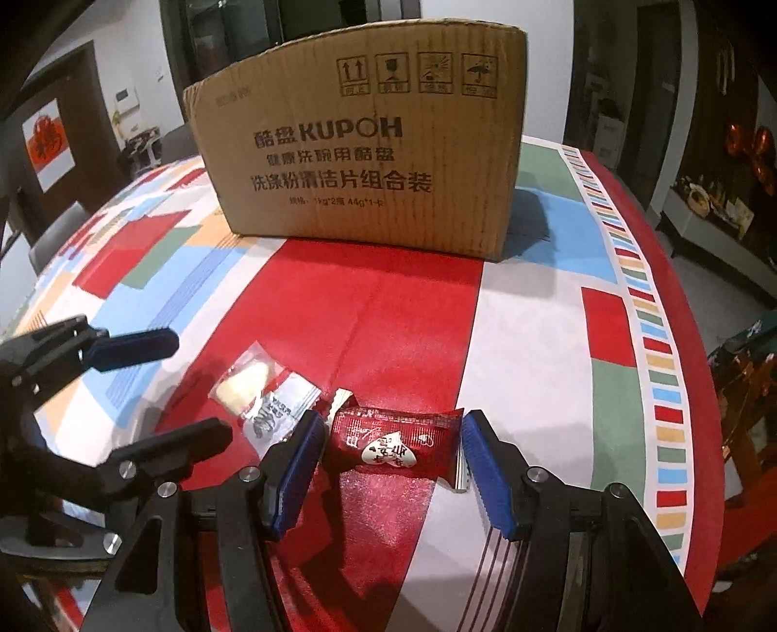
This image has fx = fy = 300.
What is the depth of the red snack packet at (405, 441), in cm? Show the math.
Physical size ≈ 5.1 cm
Opposite edges: (330, 433), (458, 447)
Apparent size = √((458 - 330)² + (447 - 433)²) = 129 px
Distance from the camera = focal length × physical size / apparent size = 300 × 5.1 / 129 = 11.9 cm
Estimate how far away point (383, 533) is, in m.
0.102
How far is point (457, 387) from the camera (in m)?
0.142
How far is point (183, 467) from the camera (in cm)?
8.0
